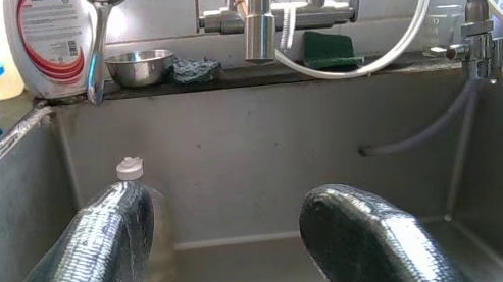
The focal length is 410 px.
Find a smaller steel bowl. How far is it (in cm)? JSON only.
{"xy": [142, 68], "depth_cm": 47.1}
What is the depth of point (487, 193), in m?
0.50
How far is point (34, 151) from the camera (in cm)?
41.3
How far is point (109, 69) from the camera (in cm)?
48.4
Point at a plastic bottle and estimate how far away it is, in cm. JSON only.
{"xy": [49, 27], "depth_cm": 44.7}
